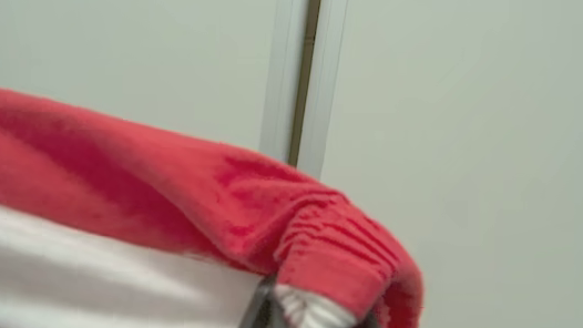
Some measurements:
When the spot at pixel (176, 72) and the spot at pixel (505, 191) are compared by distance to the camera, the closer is the spot at pixel (505, 191).
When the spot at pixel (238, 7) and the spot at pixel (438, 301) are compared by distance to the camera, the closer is the spot at pixel (438, 301).
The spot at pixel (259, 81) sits 0.711 m from the camera.
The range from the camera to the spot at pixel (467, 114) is 0.646 m.
